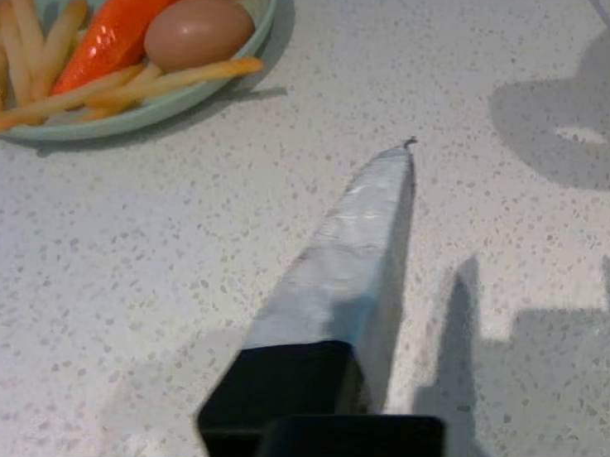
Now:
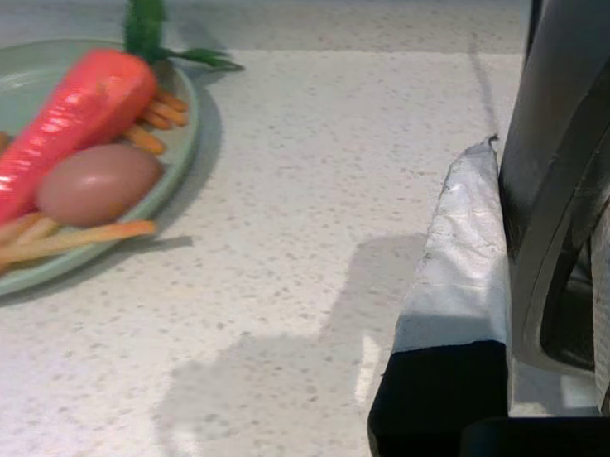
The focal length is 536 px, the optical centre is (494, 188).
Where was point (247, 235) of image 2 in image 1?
[337, 85]
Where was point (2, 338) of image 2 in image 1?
[129, 171]
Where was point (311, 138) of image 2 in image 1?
[380, 5]
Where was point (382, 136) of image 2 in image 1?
[448, 2]
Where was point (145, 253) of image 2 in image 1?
[243, 102]
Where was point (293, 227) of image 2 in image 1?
[379, 77]
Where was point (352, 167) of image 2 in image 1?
[424, 28]
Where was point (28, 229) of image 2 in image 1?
[136, 75]
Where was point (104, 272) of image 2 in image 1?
[209, 118]
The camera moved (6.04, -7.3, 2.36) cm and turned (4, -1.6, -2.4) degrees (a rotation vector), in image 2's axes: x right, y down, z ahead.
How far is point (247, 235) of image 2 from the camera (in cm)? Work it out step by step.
Same point in image 1: (337, 85)
Lens distortion: small
With the camera's turn undone = (337, 85) rotated by (-4, 1.6, 2.4) degrees = (358, 118)
Shift in y = 118 − 235 = -117 px
Pixels from centre = 118 − 188 = -70 px
Depth = (focal length × move down − pixels from centre × move ahead) / shift = (536 × (-7.3) − (-70) × 2.36) / (-117) = (-3912.8 − (-165.2)) / (-117) = -3747.6 / (-117) = 32.0 cm
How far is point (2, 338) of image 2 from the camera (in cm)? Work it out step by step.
Same point in image 1: (129, 171)
Lens distortion: too large to triangulate
Depth by eye ≈ 26.8 cm
